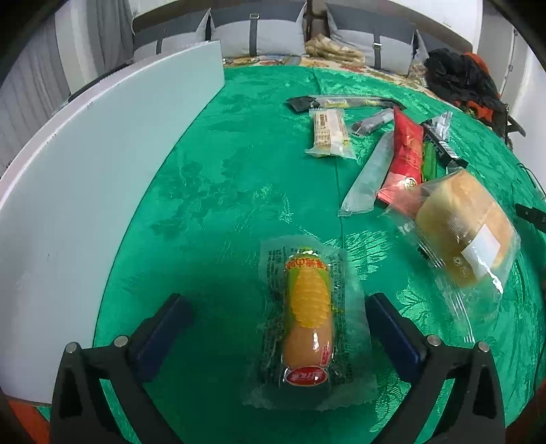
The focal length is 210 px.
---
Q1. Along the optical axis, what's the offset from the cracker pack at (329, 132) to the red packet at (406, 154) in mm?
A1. -29

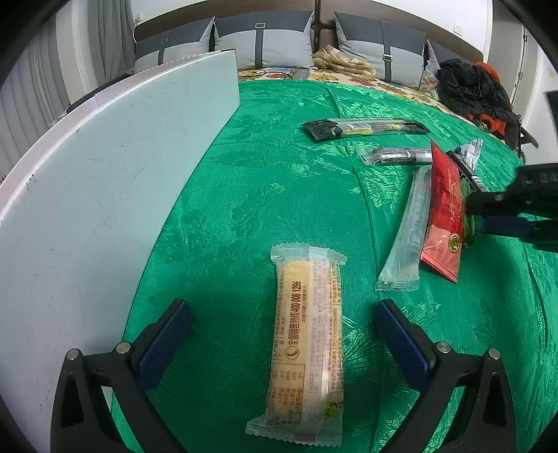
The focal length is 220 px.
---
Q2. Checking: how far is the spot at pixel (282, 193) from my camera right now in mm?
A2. 163

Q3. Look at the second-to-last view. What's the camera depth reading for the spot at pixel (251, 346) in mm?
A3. 98

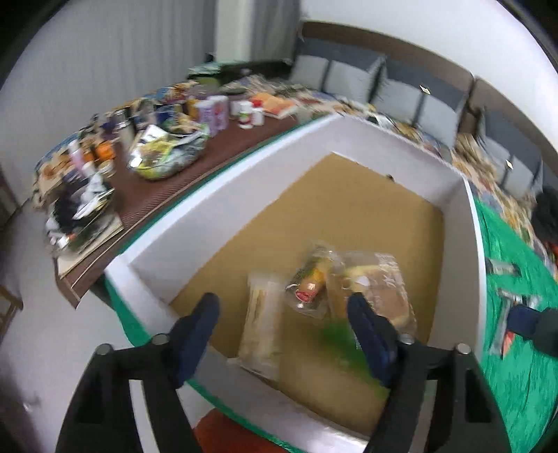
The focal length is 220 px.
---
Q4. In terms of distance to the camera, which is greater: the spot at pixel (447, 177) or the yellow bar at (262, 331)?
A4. spot at pixel (447, 177)

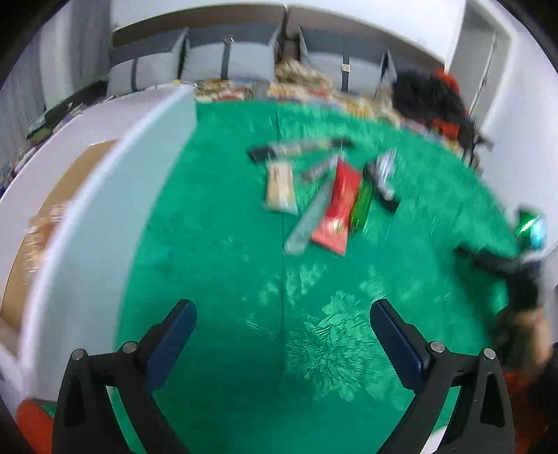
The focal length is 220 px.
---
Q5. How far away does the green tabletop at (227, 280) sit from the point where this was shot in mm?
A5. 201

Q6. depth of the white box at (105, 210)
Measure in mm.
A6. 138

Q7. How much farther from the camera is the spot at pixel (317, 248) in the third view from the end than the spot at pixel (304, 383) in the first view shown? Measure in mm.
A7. 45

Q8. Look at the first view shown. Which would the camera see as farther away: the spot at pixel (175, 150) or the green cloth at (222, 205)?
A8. spot at pixel (175, 150)

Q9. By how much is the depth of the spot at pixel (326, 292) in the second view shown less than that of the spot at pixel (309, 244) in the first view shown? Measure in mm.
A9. 31

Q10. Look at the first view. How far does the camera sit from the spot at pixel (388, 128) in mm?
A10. 225

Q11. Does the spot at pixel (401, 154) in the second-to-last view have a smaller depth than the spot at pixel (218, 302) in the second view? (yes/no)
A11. No

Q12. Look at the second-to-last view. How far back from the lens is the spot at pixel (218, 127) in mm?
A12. 612

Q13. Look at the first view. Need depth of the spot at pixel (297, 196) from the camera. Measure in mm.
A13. 153

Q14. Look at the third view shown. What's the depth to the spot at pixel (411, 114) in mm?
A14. 891

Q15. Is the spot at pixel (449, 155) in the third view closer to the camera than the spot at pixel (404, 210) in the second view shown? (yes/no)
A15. No

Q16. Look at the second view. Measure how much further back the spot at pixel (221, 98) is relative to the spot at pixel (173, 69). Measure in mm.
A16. 104

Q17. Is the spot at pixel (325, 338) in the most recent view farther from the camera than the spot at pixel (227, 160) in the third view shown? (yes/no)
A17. No

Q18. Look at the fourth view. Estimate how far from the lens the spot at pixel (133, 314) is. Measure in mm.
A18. 163

